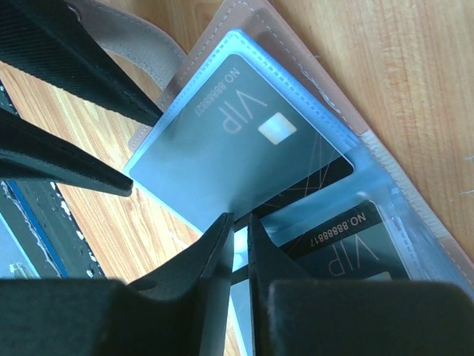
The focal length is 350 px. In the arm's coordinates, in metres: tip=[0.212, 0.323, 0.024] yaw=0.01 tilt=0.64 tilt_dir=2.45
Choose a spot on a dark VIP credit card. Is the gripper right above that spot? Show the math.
Dark VIP credit card: pixel (244, 142)
Going straight down, the gripper lands at: (245, 214)
Gap right in the image ≈ 0.007 m
Gap up in the image ≈ 0.040 m
Image right, in the arm's axes = (cos(yaw), sin(yaw)) = (cos(0.01), sin(0.01)) = (1.000, 0.010)
Image up, in the arm's axes = (-sin(yaw), cos(yaw)) = (-0.010, 1.000)
Move = gap right · image right + gap up · image up = 0.007 · (1.000, 0.010) + 0.040 · (-0.010, 1.000) = (0.007, 0.040) m
New position = tip + move = (0.212, 0.323) + (0.007, 0.040) = (0.219, 0.363) m
Distance to move = √(0.007² + 0.040²) = 0.041 m
Lined up (within 0.02 m)? 0.041 ≥ 0.02, so no
